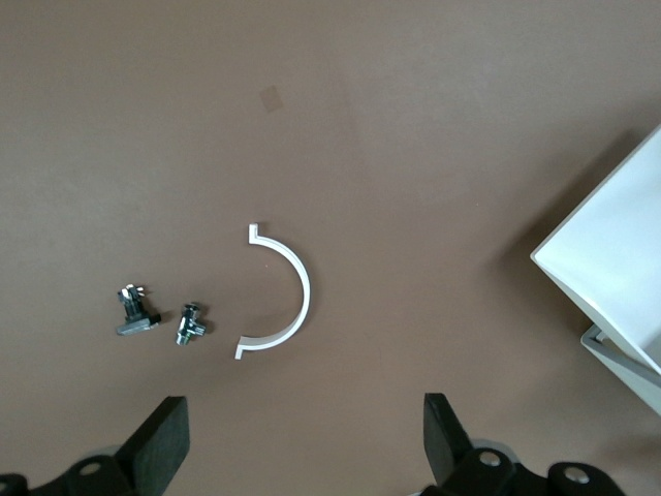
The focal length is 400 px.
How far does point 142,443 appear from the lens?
0.116 m

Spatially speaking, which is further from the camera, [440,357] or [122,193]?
[440,357]

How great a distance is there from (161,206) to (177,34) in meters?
0.222

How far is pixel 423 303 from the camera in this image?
581mm

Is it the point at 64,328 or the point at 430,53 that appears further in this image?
the point at 64,328

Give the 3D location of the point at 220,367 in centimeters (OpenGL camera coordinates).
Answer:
(-16.7, -16.9, -58.9)

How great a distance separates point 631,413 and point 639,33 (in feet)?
1.809

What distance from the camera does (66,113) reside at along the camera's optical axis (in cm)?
52.2

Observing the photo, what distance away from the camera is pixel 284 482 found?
627 mm

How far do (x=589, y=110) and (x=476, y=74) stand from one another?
16.4 cm

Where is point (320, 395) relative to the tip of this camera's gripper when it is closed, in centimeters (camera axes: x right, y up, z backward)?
(-0.9, -15.3, -43.8)

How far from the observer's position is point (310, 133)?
21.08 inches

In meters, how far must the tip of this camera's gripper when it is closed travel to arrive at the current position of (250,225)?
0.407

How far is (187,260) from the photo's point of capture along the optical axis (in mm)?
560

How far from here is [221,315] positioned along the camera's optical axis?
57.6 cm

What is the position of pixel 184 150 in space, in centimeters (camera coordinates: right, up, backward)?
(-20.0, 13.7, -53.4)

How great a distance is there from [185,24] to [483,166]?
0.435m

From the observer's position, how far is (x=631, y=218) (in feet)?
1.731

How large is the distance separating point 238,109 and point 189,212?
0.505 ft

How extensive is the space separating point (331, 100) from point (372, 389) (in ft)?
1.370

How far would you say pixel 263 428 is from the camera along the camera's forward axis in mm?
609

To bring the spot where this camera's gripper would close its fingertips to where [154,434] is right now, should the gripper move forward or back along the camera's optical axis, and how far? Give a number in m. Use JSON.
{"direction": "back", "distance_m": 0.043}

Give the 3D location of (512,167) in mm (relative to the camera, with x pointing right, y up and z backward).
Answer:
(247, 117, -551)

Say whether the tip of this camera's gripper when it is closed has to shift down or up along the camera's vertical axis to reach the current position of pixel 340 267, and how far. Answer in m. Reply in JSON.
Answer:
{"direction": "up", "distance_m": 0.042}
